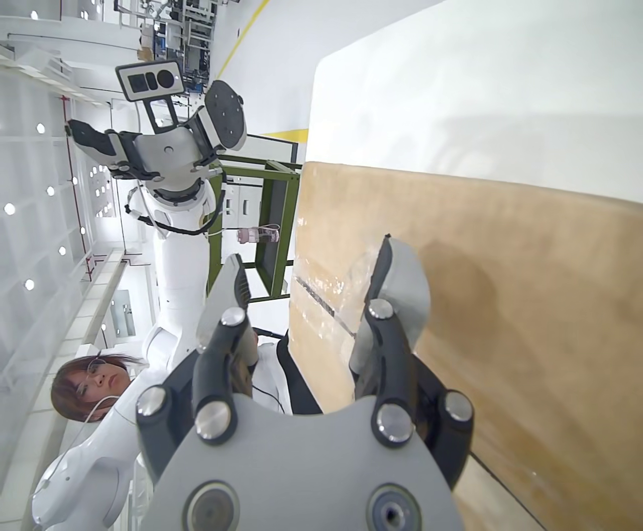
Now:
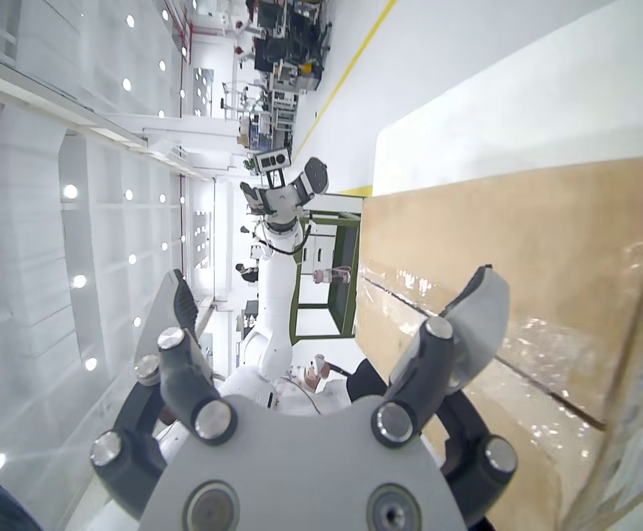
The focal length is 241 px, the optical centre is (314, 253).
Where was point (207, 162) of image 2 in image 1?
[99, 82]
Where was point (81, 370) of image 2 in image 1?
out of view
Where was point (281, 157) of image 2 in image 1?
[167, 76]
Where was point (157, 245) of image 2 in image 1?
[40, 189]
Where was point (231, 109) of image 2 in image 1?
[129, 13]
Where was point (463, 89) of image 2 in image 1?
[446, 9]
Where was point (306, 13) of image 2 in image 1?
out of view
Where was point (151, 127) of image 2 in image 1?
[20, 32]
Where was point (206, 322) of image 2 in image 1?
[118, 278]
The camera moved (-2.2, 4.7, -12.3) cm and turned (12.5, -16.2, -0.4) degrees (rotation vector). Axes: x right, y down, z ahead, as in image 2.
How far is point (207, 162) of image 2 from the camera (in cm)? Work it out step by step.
Match in image 1: (99, 82)
Lens distortion: too large to triangulate
Estimated depth ≈ 668.3 cm
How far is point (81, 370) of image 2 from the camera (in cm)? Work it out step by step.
Match in image 1: out of view, so can't triangulate
Estimated depth ≈ 403.3 cm
